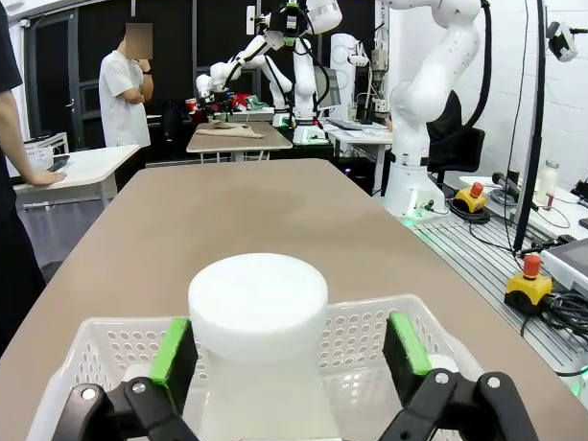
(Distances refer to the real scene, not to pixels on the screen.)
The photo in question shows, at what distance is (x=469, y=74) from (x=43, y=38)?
5.817 meters

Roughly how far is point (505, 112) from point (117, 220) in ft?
10.462

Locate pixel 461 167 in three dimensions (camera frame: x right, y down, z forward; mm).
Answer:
(1330, -426, 2513)

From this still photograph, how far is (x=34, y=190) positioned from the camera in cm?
90.6

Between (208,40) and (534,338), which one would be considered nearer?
(534,338)

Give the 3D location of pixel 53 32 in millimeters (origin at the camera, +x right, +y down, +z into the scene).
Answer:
(-3647, -2897, 3791)

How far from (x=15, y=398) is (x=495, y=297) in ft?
2.611

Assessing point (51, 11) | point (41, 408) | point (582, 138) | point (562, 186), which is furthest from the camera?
point (51, 11)

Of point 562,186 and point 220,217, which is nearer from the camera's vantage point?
point 220,217

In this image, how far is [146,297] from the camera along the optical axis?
1.319 feet

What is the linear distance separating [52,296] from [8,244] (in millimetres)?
499

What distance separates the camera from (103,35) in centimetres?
406.9

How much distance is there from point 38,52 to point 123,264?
222.69 inches

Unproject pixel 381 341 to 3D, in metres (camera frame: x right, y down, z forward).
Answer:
(0.078, 0.108, 0.290)

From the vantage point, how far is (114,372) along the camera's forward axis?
0.252 meters

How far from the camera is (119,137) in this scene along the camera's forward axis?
2075mm

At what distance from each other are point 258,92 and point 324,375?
4.962 meters

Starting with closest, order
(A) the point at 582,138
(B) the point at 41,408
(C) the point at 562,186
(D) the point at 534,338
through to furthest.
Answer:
(B) the point at 41,408 → (D) the point at 534,338 → (A) the point at 582,138 → (C) the point at 562,186

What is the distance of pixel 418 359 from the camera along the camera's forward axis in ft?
0.357

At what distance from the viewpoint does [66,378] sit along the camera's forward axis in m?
0.187

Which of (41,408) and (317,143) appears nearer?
(41,408)

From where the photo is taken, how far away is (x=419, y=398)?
8.8 cm

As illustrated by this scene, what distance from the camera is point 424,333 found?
0.254m
